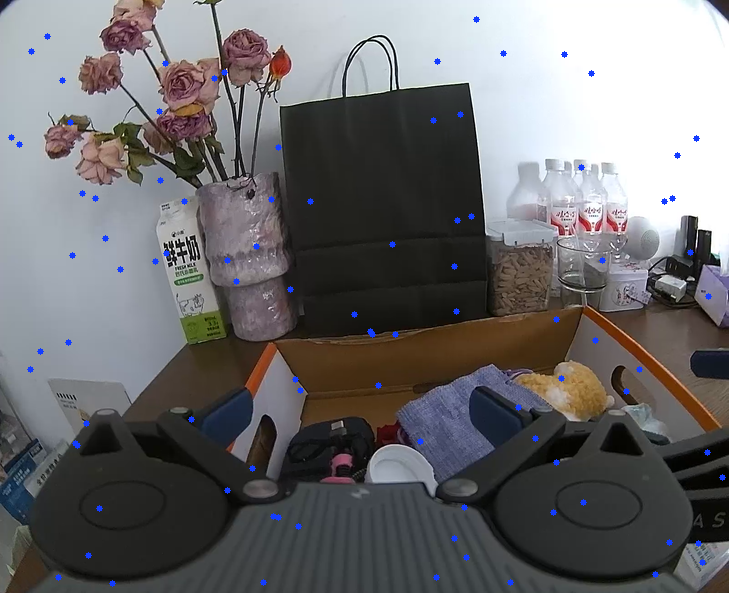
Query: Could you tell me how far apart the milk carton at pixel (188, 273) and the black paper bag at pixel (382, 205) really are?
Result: 31.2 centimeters
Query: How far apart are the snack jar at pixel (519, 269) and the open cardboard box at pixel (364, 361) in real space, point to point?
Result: They're about 26.6 centimeters apart.
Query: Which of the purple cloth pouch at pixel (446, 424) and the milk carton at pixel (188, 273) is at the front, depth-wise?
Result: The purple cloth pouch sits closer.
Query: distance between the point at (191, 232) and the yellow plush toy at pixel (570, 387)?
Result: Roughly 51.6 centimeters.
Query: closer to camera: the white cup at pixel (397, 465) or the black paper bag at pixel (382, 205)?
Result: The white cup is nearer.
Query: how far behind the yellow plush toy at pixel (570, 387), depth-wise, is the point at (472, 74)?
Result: The gap is 21.5 centimeters.
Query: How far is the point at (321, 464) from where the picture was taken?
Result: 18.7 centimeters from the camera.
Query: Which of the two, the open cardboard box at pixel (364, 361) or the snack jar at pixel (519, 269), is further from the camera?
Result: The snack jar sits farther back.
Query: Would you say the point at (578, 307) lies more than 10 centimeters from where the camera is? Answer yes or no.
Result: yes
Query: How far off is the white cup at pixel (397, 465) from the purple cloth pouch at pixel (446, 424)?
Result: Just about 5.0 centimeters.
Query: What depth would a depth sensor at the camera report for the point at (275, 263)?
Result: Somewhere near 46.1 centimeters.
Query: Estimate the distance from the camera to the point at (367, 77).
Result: 45.1 centimeters, roughly.
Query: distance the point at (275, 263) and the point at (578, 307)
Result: Straight line: 38.6 centimeters.
